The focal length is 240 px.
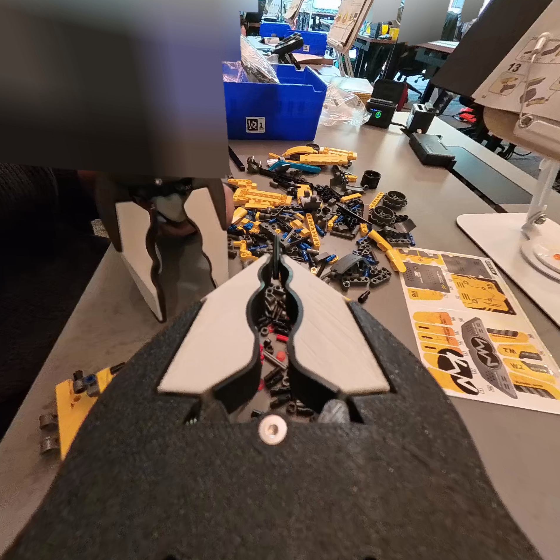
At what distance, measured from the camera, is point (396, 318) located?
0.805 ft

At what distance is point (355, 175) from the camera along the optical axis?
17.83 inches

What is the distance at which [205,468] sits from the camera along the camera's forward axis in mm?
46

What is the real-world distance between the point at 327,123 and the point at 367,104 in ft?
0.39

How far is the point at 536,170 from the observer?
2250mm

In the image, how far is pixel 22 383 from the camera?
0.22 m

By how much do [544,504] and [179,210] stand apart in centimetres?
35.2

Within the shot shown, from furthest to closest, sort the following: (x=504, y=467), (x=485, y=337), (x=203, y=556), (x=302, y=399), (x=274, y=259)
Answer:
(x=485, y=337), (x=504, y=467), (x=274, y=259), (x=302, y=399), (x=203, y=556)

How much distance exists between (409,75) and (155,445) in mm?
4904

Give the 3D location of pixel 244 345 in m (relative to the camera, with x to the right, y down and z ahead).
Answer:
(-0.012, 0.021, 0.077)

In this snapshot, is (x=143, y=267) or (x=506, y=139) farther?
(x=506, y=139)

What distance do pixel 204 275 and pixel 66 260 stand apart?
0.589 feet

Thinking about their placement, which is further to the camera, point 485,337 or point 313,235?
point 313,235

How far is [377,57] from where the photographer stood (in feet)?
12.05

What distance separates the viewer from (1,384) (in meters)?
0.21

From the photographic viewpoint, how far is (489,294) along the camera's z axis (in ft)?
0.90

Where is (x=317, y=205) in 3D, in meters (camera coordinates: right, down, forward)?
(0.054, -0.108, 0.344)

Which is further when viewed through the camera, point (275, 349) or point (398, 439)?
point (275, 349)

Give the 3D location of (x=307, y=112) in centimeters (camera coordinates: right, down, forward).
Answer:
(5.7, -35.2, 49.9)

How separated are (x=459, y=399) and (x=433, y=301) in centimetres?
10.3

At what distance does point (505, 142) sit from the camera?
2.17 m

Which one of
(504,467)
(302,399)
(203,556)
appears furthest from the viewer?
(504,467)

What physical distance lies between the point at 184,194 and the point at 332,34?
4.726 feet
